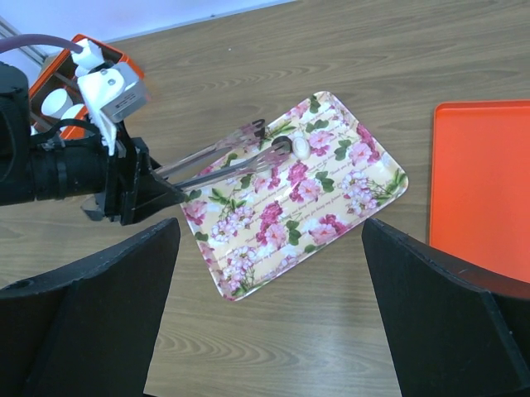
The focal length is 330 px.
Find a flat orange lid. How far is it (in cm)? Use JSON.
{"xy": [480, 183], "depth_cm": 39.9}
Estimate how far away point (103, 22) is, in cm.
76.2
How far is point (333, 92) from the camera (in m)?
0.519
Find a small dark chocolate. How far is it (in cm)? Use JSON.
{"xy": [281, 140], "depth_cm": 48.5}
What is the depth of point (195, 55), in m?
0.662
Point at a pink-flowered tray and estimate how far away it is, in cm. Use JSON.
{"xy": [331, 208], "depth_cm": 44.8}
